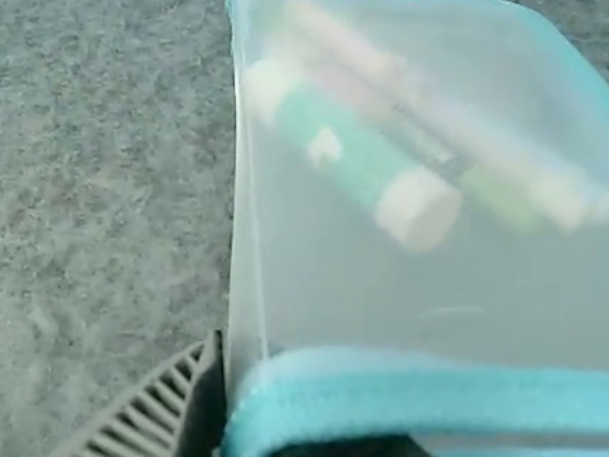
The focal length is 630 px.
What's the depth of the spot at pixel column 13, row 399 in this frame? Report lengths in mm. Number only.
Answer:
158
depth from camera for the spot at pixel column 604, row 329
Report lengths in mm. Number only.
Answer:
160
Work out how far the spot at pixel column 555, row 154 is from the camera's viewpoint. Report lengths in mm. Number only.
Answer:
182
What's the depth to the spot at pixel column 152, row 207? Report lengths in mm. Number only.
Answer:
186
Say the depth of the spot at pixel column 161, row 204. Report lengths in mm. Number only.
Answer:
187
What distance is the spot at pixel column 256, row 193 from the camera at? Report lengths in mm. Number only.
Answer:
171
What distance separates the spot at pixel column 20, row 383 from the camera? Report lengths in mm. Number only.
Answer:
160
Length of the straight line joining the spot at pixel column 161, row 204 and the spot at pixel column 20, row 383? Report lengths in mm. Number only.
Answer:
62
